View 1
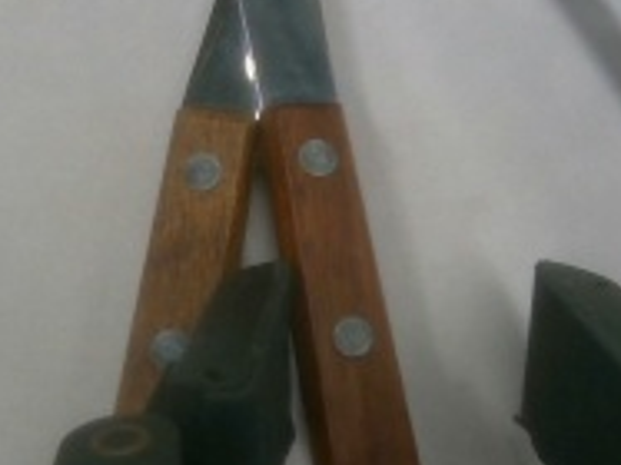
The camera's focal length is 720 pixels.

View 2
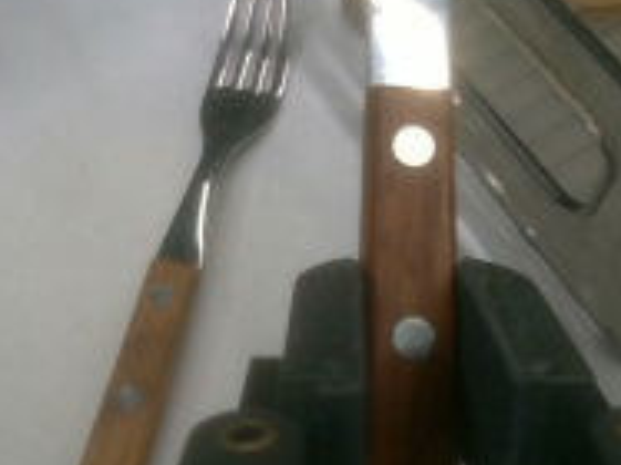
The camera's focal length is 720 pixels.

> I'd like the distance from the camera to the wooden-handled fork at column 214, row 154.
The wooden-handled fork at column 214, row 154 sits 0.216 m from the camera.
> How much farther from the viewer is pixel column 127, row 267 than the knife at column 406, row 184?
Pixel column 127, row 267 is farther from the camera than the knife at column 406, row 184 by 0.114 m.
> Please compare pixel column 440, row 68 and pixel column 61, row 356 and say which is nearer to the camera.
When pixel column 440, row 68 and pixel column 61, row 356 are compared by distance to the camera, the closer is pixel column 440, row 68.
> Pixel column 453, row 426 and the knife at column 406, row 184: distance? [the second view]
The distance of pixel column 453, row 426 from the knife at column 406, row 184 is about 0.030 m.
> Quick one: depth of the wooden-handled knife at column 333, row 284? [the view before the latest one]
From the lens, the wooden-handled knife at column 333, row 284 is about 0.090 m away.
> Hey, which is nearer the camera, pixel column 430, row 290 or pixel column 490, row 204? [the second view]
Weighing pixel column 430, row 290 against pixel column 490, row 204 for camera distance, the nearer is pixel column 430, row 290.
